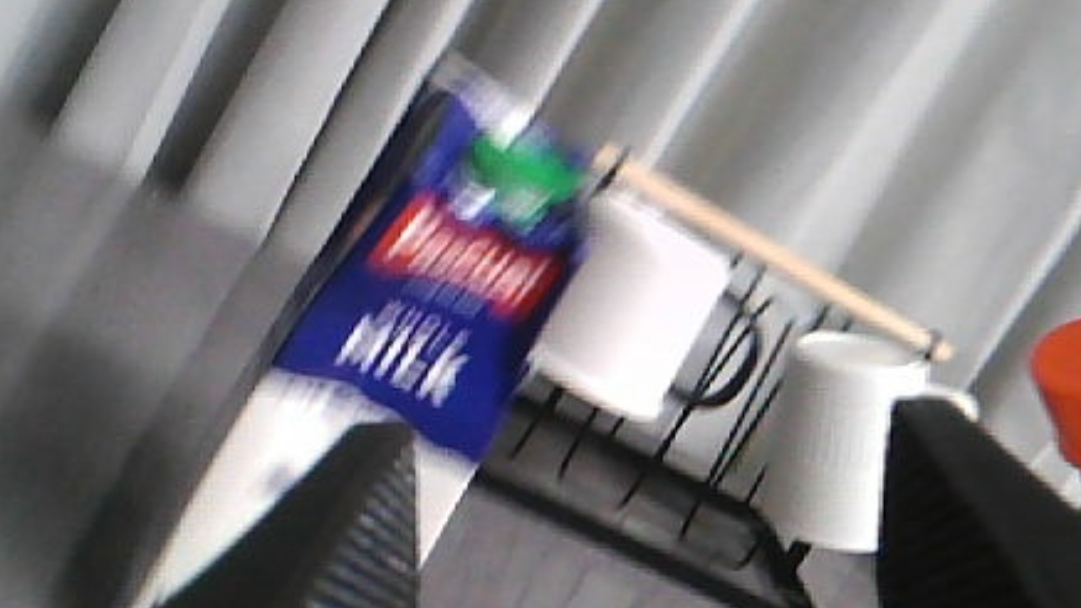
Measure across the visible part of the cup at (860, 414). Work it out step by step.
Actual size ≈ 11.8 cm
Edges: (775, 527), (906, 353)
Apparent size = √((906 − 775)² + (527 − 353)²) = 218 px
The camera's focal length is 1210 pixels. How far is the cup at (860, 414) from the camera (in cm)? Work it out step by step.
Distance = focal length × actual size ÷ apparent size = 1210 × 11.8 ÷ 218 = 65.5 cm
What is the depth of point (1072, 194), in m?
0.838
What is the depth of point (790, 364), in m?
0.668
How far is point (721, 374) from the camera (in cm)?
68.3
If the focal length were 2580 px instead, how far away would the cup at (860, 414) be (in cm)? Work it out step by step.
Distance = focal length × actual size ÷ apparent size = 2580 × 11.8 ÷ 218 = 139.7 cm
